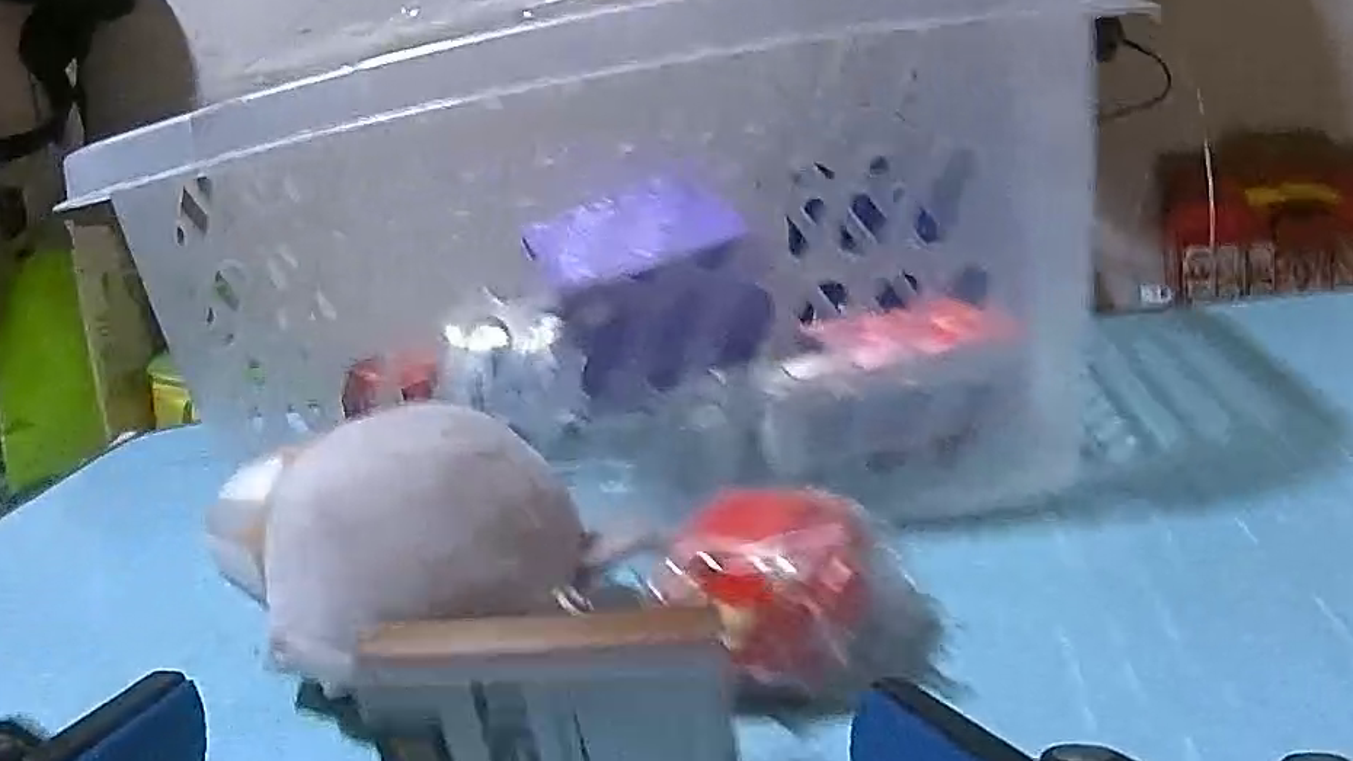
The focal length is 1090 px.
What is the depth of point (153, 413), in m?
1.241
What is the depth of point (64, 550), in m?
0.367
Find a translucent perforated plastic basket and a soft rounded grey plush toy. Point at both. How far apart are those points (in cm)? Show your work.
Translucent perforated plastic basket: at (895, 124), depth ≈ 21.0 cm
Soft rounded grey plush toy: at (418, 511), depth ≈ 20.3 cm
Gap across the image ≈ 12.5 cm
Depth gap = 21.0 − 20.3 = 0.7 cm
Straight-line distance = √(gap across the image² + depth gap²) = √(12.5² + 0.7²) = 12.5 cm
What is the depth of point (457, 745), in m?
0.155
